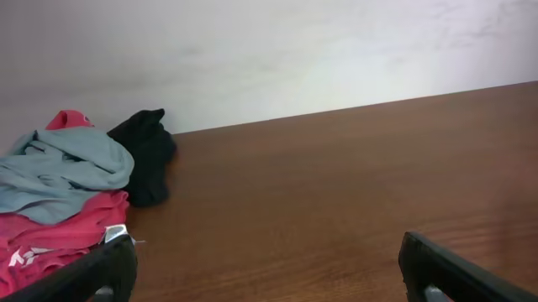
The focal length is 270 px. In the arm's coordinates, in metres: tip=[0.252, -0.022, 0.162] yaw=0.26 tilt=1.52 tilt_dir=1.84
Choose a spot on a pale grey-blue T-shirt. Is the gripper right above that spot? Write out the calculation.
Pale grey-blue T-shirt: pixel (58, 171)
Going straight down, the gripper lands: below the picture
Error right in the picture ≈ -0.262 m
Error up in the picture ≈ 0.204 m
Picture right, in the arm's axes = (cos(yaw), sin(yaw)) = (cos(0.26), sin(0.26)) = (0.966, 0.257)
Picture up, in the arm's axes = (-sin(yaw), cos(yaw)) = (-0.257, 0.966)
Move = error right * picture right + error up * picture up = -0.262 * (0.966, 0.257) + 0.204 * (-0.257, 0.966) = (-0.306, 0.130) m
Goal = tip + move = (0.252, -0.022) + (-0.306, 0.130) = (-0.054, 0.108) m
Distance to move = sqrt((-0.306)^2 + 0.130^2) = 0.332 m
Lined up (within 0.02 m)? 0.332 >= 0.02, so no
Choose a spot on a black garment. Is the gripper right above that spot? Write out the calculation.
Black garment: pixel (150, 155)
Going straight down, the gripper lands: below the picture
Error right in the picture ≈ -0.213 m
Error up in the picture ≈ 0.329 m
Picture right, in the arm's axes = (cos(yaw), sin(yaw)) = (cos(0.26), sin(0.26)) = (0.966, 0.257)
Picture up, in the arm's axes = (-sin(yaw), cos(yaw)) = (-0.257, 0.966)
Move = error right * picture right + error up * picture up = -0.213 * (0.966, 0.257) + 0.329 * (-0.257, 0.966) = (-0.290, 0.263) m
Goal = tip + move = (0.252, -0.022) + (-0.290, 0.263) = (-0.038, 0.241) m
Distance to move = sqrt((-0.290)^2 + 0.263^2) = 0.391 m
Lined up (within 0.02 m)? 0.391 >= 0.02, so no
